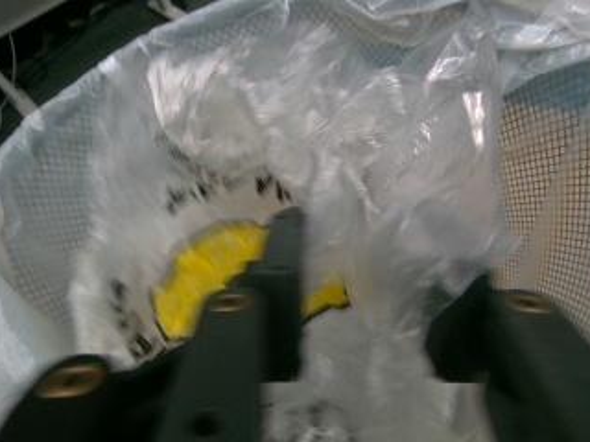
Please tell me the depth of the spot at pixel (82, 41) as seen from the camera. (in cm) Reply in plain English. The spot at pixel (82, 41) sits 185.9 centimetres from the camera.
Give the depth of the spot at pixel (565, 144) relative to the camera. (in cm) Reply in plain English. The camera is separated from the spot at pixel (565, 144) by 14.4 centimetres.
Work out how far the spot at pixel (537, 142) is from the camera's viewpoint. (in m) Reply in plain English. The z-distance from the camera to the spot at pixel (537, 142) is 0.157 metres.
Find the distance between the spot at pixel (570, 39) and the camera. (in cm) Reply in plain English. The camera is separated from the spot at pixel (570, 39) by 13.2 centimetres.
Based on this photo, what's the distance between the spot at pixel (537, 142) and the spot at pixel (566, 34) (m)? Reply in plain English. The 3D distance between the spot at pixel (537, 142) and the spot at pixel (566, 34) comes to 0.041 metres.
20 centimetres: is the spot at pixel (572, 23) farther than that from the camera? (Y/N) N
